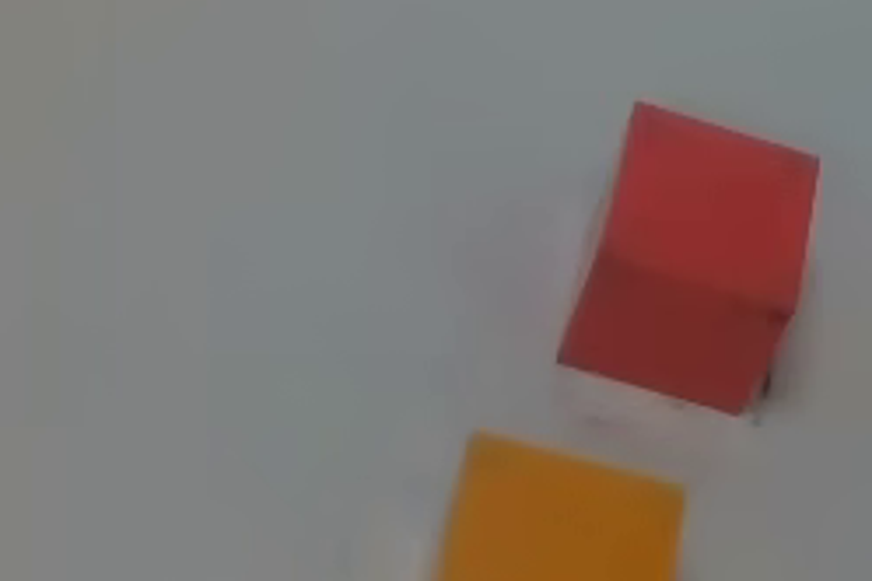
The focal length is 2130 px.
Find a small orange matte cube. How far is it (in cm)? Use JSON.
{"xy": [558, 565], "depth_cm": 35.6}
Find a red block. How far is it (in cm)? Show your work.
Location: (691, 299)
Edges: (659, 389), (736, 135)
Size in the image = sqrt((736 - 659)**2 + (389 - 135)**2) = 265 px
Physical size ~ 5.3 cm
Distance from the camera = focal length * physical size / size in the image = 2130 * 5.3 / 265 = 42.6 cm
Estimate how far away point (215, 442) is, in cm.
39.8
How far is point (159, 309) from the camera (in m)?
0.41
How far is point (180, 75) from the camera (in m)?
0.45
